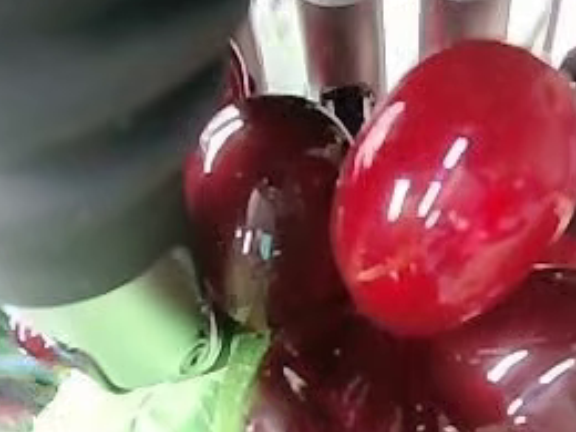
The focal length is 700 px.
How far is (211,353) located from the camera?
10.5cm

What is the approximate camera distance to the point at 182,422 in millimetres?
115

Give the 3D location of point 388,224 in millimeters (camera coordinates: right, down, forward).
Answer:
(11, 1, 78)

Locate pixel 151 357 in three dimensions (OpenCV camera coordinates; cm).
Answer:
(-1.8, 1.9, 9.5)

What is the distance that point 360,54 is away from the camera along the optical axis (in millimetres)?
150

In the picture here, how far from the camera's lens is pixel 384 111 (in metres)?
0.083

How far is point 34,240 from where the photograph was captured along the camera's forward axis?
0.068 metres

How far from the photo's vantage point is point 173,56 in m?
0.062

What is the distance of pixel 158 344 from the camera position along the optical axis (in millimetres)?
93

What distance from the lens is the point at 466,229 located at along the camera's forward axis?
7.4 centimetres

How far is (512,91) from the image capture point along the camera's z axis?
0.076m

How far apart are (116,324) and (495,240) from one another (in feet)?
0.151

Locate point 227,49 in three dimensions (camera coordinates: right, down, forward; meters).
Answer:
(-0.006, -0.015, 0.068)
